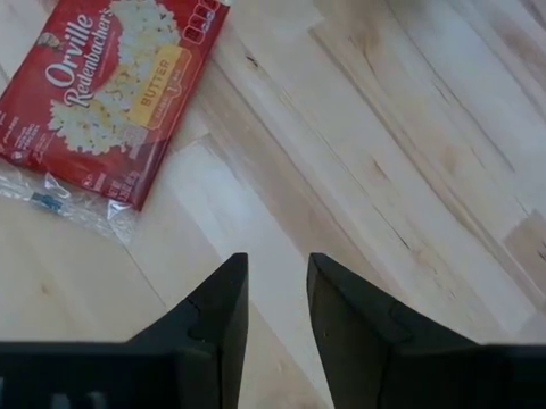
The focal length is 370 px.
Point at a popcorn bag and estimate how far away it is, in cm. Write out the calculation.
Location: (69, 143)
Edges: (22, 63), (175, 129)
Span in pixels = √((175 - 22)² + (129 - 63)²) = 167 px
Physical span ≈ 9.9 cm
Distance = focal length × physical span / span in pixels = 370 × 9.9 / 167 = 21.9 cm
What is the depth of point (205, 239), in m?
0.230
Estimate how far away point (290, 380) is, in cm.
21.8
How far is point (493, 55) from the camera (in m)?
0.308
